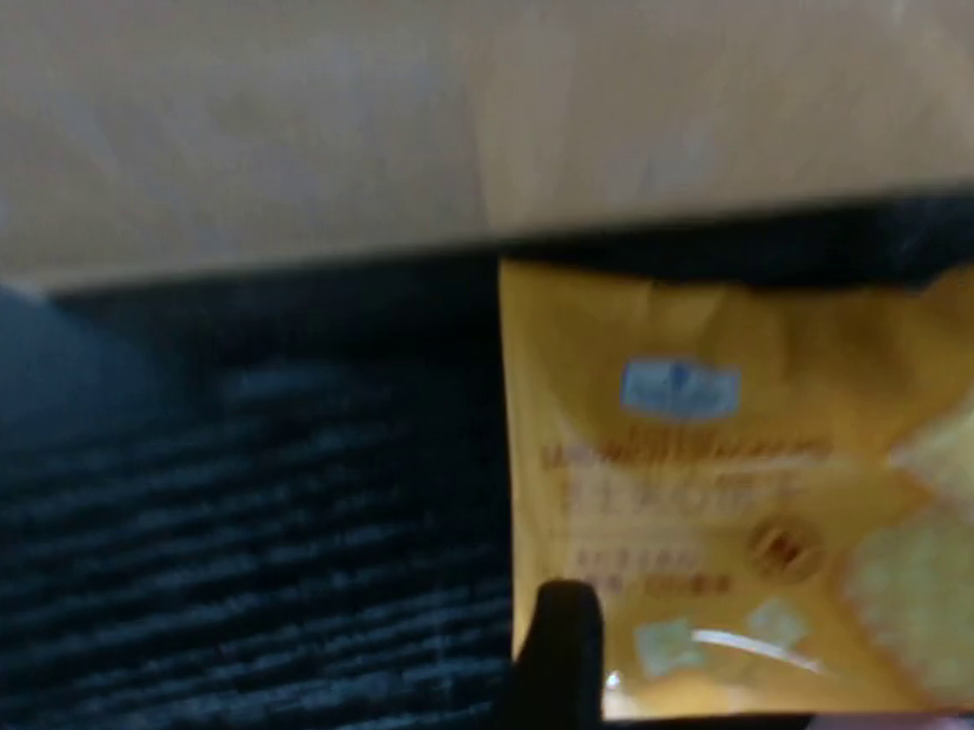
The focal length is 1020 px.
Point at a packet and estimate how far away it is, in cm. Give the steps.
Location: (801, 488)
Opposite edges: (784, 291), (789, 710)
Apparent size = sqrt((789 - 784)^2 + (710 - 291)^2) = 419 px
Physical size: about 5.7 cm
Distance = focal length * physical size / apparent size = 1020 * 5.7 / 419 = 13.9 cm
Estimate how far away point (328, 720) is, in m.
0.15
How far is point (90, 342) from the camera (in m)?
0.15
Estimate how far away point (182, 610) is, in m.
0.15
